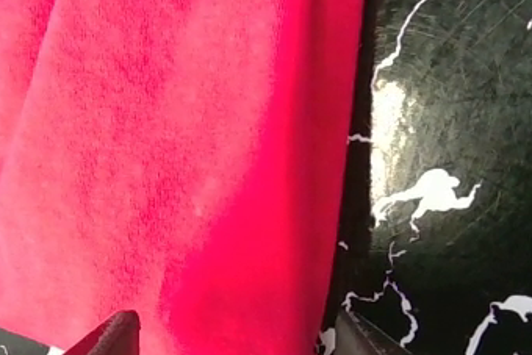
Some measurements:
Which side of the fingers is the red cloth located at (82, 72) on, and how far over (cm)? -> left: 3.8
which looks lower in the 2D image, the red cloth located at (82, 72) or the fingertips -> the fingertips
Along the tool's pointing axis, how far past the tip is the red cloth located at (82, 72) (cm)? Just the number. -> 4.9
